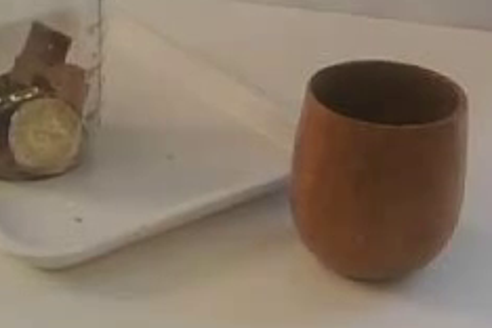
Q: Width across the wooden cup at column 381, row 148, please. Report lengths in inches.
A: 2.8 inches
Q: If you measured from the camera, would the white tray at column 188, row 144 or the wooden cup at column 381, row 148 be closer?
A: the wooden cup
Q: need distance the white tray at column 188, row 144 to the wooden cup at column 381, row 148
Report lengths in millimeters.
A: 171 millimeters
